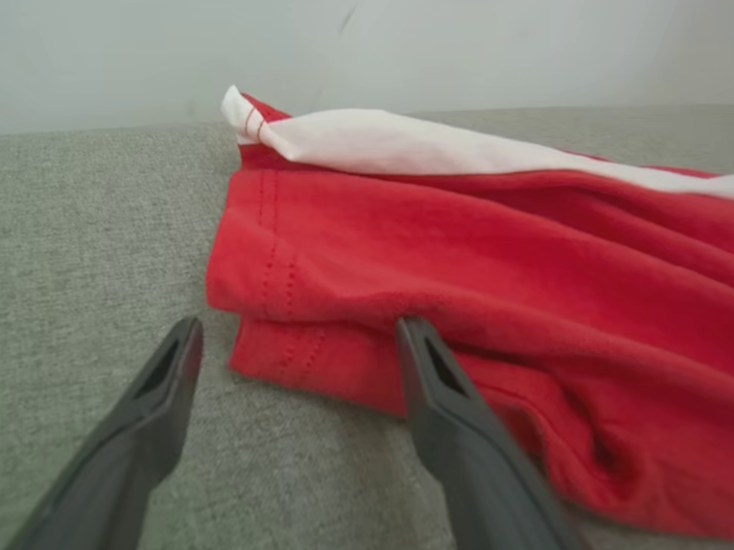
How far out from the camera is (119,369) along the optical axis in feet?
0.32

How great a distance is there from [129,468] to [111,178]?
0.12m

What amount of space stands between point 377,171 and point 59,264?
92 mm

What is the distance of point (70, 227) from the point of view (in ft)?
0.42

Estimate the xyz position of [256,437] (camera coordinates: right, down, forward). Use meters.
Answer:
(-0.022, 0.033, 0.096)

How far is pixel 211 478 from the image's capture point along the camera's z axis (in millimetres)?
87

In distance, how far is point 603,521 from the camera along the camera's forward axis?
0.354 ft

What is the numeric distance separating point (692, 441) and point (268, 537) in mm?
90

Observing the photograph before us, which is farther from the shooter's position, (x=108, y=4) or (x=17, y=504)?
(x=108, y=4)

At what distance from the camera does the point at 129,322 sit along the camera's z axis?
10.7cm

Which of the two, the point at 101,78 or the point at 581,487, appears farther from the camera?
the point at 101,78

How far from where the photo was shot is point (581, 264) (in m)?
0.13

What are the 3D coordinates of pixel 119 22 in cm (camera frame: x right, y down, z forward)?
(-14.6, -15.1, 27.0)

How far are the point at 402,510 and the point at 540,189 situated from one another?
9.5 cm

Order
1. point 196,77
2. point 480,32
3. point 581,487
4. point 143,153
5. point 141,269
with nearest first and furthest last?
point 581,487 → point 141,269 → point 143,153 → point 196,77 → point 480,32

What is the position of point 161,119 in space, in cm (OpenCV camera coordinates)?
(-14.2, -10.8, 32.0)

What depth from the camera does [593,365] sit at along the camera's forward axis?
113 mm

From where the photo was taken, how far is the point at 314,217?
12.9 cm

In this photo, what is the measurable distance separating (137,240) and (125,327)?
36 mm

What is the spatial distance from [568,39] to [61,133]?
44.5cm

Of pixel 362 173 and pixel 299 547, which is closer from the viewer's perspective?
pixel 299 547

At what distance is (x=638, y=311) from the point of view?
12.9 centimetres

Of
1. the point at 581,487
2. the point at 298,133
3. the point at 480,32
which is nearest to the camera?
the point at 581,487
